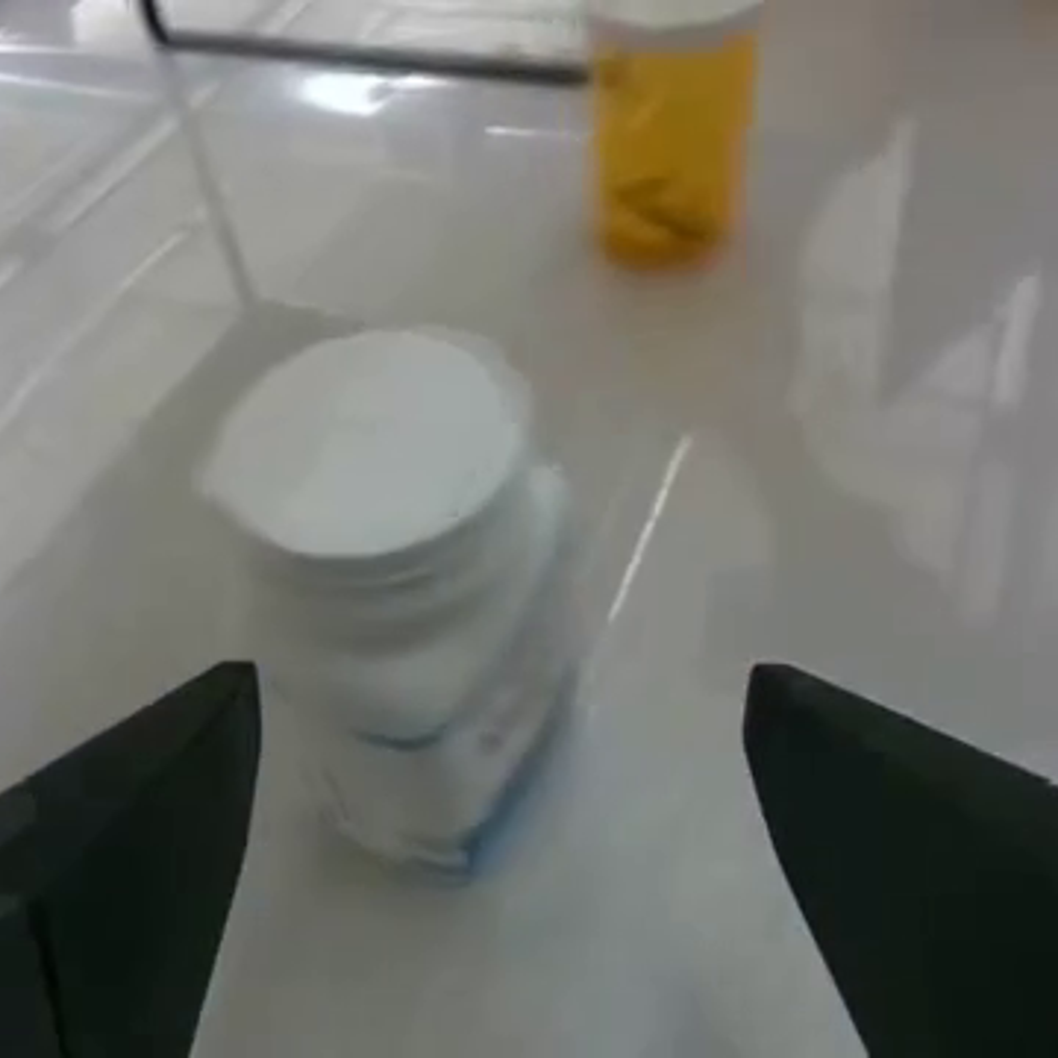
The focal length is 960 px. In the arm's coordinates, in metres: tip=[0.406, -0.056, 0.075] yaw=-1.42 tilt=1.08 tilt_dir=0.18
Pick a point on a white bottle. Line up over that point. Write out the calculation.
White bottle: pixel (389, 498)
Spot straight below the gripper: (510, 949)
Gap right in the picture ≈ -0.013 m
Gap up in the picture ≈ 0.023 m
Picture right, in the arm's axes = (cos(yaw), sin(yaw)) = (cos(-1.42), sin(-1.42)) = (0.150, -0.989)
Picture up, in the arm's axes = (-sin(yaw), cos(yaw)) = (0.989, 0.150)
Move = gap right × picture right + gap up × picture up = -0.013 × (0.150, -0.989) + 0.023 × (0.989, 0.150) = (0.021, 0.016) m
Target = tip + move = (0.406, -0.056) + (0.021, 0.016) = (0.427, -0.040) m
Distance to move = √(0.021² + 0.016²) = 0.026 m
Already lined up (within 0.02 m)? 0.026 ≥ 0.02, so no
